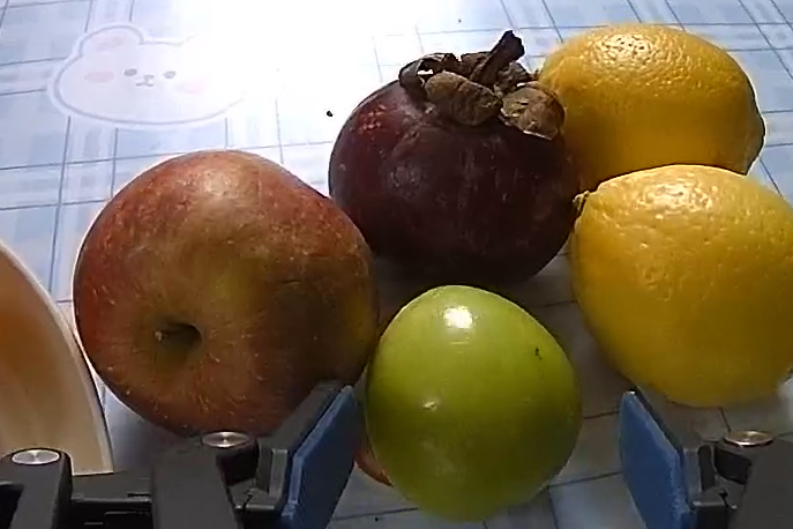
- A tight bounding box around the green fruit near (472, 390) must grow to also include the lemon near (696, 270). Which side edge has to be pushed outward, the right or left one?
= right
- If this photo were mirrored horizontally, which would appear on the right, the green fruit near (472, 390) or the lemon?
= the green fruit
